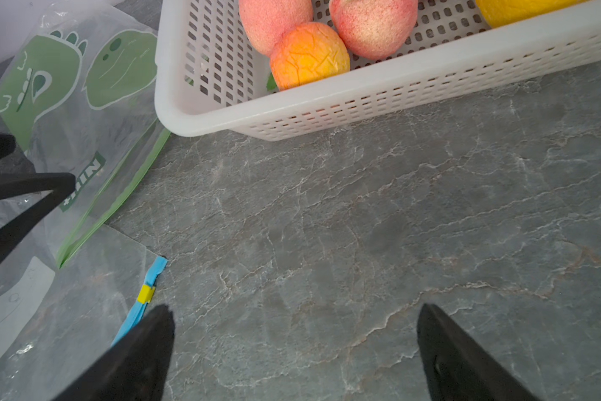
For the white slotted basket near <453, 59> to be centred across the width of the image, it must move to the left.
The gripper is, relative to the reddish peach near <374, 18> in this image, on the left.
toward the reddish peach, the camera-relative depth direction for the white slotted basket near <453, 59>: farther
